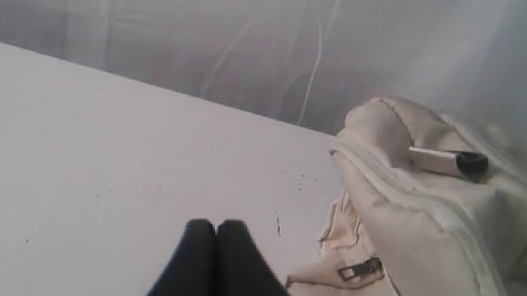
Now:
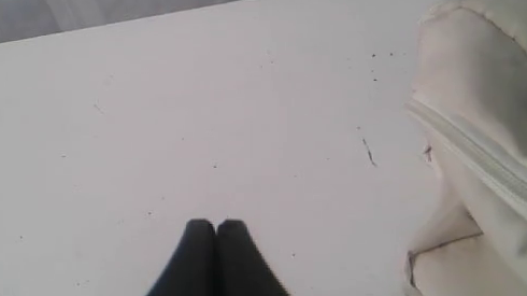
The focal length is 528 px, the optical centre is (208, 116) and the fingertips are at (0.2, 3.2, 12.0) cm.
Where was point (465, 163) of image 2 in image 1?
[357, 165]
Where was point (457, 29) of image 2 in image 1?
[376, 110]
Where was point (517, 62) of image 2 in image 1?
[404, 137]
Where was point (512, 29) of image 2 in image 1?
[407, 121]
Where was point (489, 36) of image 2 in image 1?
[393, 120]
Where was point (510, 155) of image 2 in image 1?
[384, 166]
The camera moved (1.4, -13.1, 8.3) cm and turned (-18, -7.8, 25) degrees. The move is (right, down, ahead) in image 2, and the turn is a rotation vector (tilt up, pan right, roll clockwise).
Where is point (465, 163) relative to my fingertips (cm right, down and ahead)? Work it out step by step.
Match in image 1: (357, 165)
Lens distortion: small
Corrected for the turn = (357, 165) rotated by (18, 7.8, -25) degrees = (414, -91)
Parallax in y = -91 − 163 = -254 px
Pixels from centre = -91 − 116 = -207 px
Depth = (focal length × move down − pixels from centre × move ahead) / parallax = (528 × (-13.1) − (-207) × 8.3) / (-254) = (-6916.8 − (-1718.1)) / (-254) = -5198.7 / (-254) = 20.5 cm
Right of the camera = (x − centre x) × depth / focal length = (465 − 208) × 20.5 / 528 = 10.0 cm
Down from the camera = (y − centre y) × depth / focal length = (163 − 116) × 20.5 / 528 = 1.8 cm
Offset = (right, down, depth) − fingertips = (10.0, 1.8, 20.5) − (0.2, 3.2, 12.0) = (9.8, -1.4, 8.5) cm
Between the fingers? no
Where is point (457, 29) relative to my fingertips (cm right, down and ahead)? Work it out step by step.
Match in image 1: (376, 110)
Lens distortion: small
Corrected for the turn = (376, 110) rotated by (18, 7.8, -25) degrees = (415, -162)
Parallax in y = -162 − 29 = -191 px
Pixels from centre = -162 − 116 = -278 px
Depth = (focal length × move down − pixels from centre × move ahead) / parallax = (528 × (-13.1) − (-278) × 8.3) / (-191) = (-6916.8 − (-2307.4)) / (-191) = -4609.4 / (-191) = 24.1 cm
Right of the camera = (x − centre x) × depth / focal length = (457 − 208) × 24.1 / 528 = 11.4 cm
Down from the camera = (y − centre y) × depth / focal length = (29 − 116) × 24.1 / 528 = -4.0 cm
Offset = (right, down, depth) − fingertips = (11.4, -4.0, 24.1) − (0.2, 3.2, 12.0) = (11.2, -7.2, 12.1) cm
Between the fingers? no
